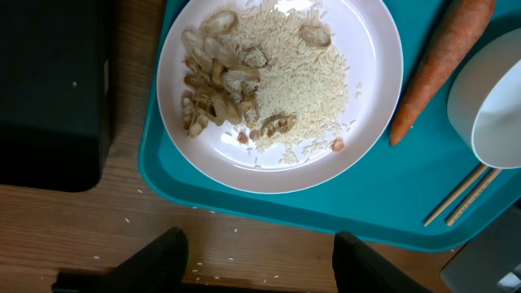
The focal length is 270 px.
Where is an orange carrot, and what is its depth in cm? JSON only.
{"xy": [467, 16], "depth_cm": 17.8}
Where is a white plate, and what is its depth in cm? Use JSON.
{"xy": [359, 19], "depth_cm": 18.9}
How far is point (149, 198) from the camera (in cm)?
27.2
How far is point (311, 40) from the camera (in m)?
0.190
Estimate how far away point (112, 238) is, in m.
0.298
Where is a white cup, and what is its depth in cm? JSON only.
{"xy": [482, 86], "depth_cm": 19.9}
